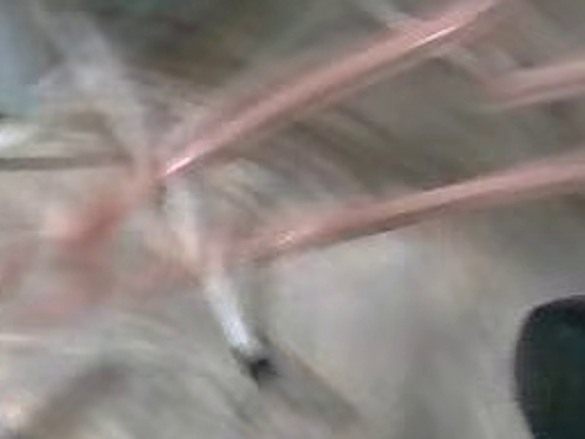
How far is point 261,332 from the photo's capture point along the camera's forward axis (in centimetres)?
96.8

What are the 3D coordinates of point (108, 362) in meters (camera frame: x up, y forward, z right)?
(-0.153, 0.975, -0.197)

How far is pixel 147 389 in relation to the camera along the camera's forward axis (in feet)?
3.107

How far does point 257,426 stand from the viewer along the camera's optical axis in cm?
90.3

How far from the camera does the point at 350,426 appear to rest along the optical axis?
0.890 metres

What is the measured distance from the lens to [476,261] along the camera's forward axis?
98.4 centimetres

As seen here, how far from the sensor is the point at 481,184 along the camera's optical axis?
105.0 centimetres

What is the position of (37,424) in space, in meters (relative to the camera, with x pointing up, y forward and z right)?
(-0.214, 0.940, -0.266)

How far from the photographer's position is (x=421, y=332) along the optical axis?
3.087 ft

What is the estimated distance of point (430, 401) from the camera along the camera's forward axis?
89.5cm

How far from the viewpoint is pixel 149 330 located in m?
0.994
